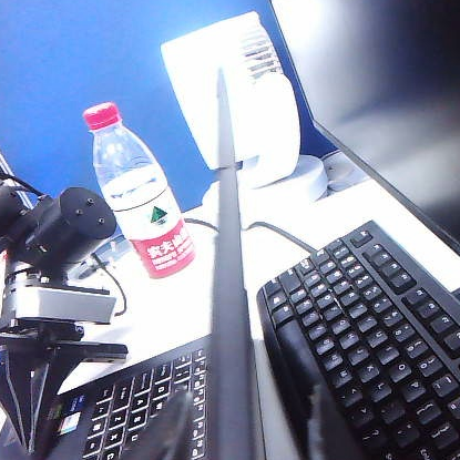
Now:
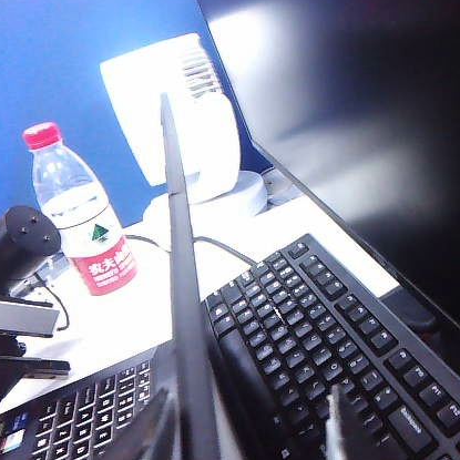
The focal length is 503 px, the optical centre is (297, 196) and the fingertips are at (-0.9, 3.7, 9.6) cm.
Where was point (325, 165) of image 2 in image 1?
[393, 148]
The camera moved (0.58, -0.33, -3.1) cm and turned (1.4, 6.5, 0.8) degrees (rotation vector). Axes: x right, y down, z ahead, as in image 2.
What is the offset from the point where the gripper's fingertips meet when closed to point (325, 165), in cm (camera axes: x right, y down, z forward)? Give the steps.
Match in image 1: (393, 148)
Lens distortion: small
With the camera's turn undone = (393, 148) rotated by (-1.4, -6.5, -0.8) degrees = (334, 160)
Parallax in x = 334 - 325 = 9 px, too small to triangulate
Depth by eye ~ 33.4 cm
Right of the camera = (x - centre x) * depth / focal length = (325 - 297) * 33.4 / 503 = 1.9 cm
Down from the camera = (y - centre y) * depth / focal length = (165 - 196) * 33.4 / 503 = -2.1 cm
Offset = (right, down, depth) - fingertips = (1.9, -2.1, 33.4) - (-0.9, 3.7, 9.6) = (2.8, -5.8, 23.8) cm
Between the fingers? no
